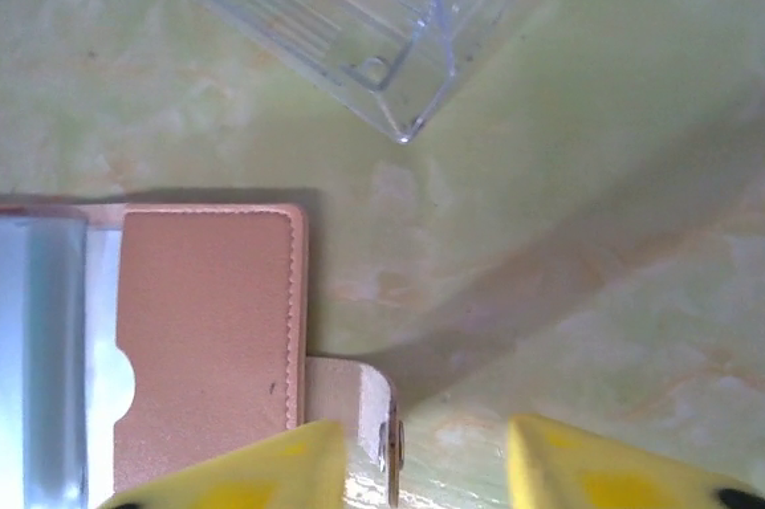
1. How far must the end effector move forward until its tips are level with the card holder located at 195,288?
roughly 6.1cm
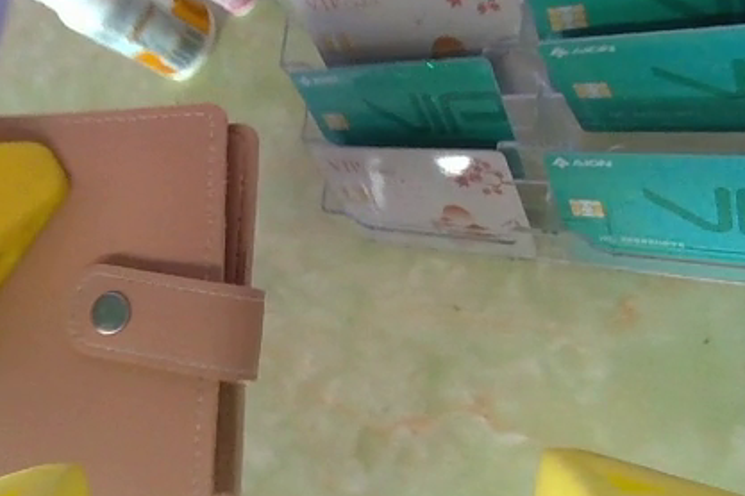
2. How far must the end effector move forward until its tips are level with the white VIP card located at 449,6?
roughly 16.7cm
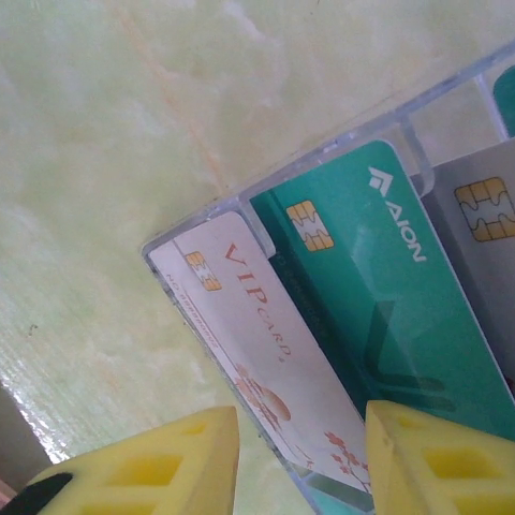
3. How far must the end effector move forward until its tips are level with the white VIP card located at 222,281?
roughly 2.1cm
